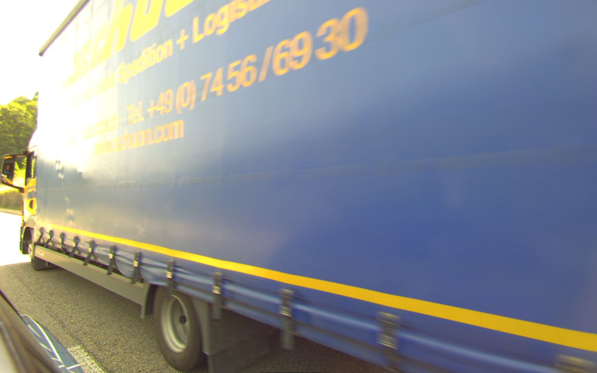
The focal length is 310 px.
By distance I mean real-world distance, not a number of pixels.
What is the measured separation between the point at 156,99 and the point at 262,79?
1458 mm

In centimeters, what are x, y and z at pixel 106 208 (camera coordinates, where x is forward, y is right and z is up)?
(320, -193, -23)

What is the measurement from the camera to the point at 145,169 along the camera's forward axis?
107 inches

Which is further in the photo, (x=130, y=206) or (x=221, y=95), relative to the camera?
(x=130, y=206)

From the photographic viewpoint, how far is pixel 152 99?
266 cm

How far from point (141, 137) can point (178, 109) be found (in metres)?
0.62

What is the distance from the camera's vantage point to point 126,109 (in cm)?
300

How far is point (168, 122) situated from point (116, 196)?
1.11 metres

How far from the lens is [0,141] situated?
7621 centimetres

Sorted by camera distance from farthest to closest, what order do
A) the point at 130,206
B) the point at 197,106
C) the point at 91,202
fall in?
the point at 91,202 > the point at 130,206 > the point at 197,106

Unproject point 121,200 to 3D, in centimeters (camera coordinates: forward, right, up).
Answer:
(296, -164, -14)

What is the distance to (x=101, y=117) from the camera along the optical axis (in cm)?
339

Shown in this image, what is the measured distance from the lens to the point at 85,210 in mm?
3627

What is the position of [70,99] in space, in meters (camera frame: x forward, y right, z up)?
(4.07, -2.93, 1.10)

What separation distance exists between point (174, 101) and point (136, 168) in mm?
795

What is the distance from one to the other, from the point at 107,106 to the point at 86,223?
1.34m

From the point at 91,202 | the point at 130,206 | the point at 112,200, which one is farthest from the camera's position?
the point at 91,202

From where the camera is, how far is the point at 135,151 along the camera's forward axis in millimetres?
2835

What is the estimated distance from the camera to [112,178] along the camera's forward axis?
3113mm

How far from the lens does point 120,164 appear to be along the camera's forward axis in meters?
3.04

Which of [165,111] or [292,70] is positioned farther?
[165,111]

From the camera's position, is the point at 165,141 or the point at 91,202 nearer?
the point at 165,141

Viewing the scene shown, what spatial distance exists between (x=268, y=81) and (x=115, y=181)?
2.24 m
